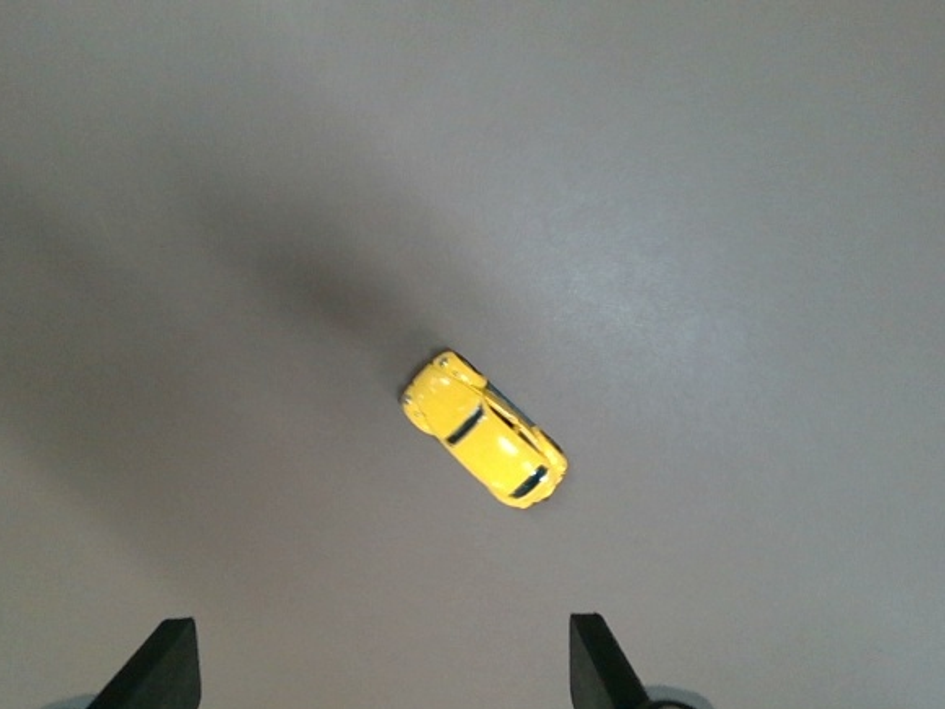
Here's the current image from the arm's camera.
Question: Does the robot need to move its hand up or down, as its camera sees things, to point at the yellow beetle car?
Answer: Up, toward the yellow beetle car.

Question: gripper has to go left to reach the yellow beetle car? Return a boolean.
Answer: false

